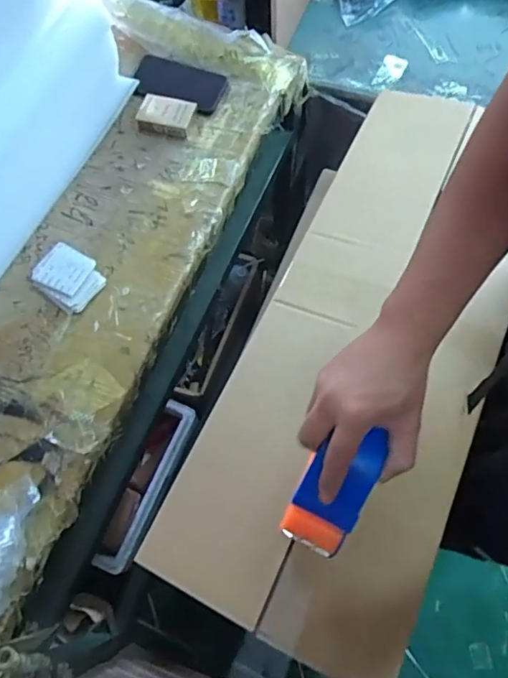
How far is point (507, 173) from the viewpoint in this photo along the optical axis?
0.397 m

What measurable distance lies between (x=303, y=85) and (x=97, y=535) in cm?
102.4

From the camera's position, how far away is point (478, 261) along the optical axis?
425 millimetres

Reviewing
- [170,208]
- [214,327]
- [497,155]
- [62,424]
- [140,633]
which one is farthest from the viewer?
[214,327]

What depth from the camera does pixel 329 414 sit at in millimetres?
448

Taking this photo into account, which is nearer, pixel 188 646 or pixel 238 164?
pixel 238 164

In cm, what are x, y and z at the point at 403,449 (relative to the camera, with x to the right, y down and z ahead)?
(13.0, 9.6, 44.4)

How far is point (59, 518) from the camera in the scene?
0.597 meters

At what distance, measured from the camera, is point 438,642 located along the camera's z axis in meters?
1.189

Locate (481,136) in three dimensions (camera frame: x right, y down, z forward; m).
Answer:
(0.181, -0.161, 0.401)

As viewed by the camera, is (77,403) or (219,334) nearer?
(77,403)

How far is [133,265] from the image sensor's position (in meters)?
0.730

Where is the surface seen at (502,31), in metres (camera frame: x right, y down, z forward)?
(0.491, -0.607, 0.991)

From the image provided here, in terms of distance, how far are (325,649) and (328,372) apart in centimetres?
27.6

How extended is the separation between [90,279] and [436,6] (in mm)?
894

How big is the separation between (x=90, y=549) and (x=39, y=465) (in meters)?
0.590

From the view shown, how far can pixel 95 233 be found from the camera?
0.754 metres

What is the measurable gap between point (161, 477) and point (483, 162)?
1014 millimetres

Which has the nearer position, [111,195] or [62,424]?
[62,424]

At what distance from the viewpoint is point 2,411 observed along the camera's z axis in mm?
651

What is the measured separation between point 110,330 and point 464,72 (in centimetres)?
80.6

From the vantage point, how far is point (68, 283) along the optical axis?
71.0 centimetres

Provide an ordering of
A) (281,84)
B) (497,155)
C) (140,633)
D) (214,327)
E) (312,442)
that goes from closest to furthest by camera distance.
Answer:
(497,155)
(312,442)
(281,84)
(140,633)
(214,327)
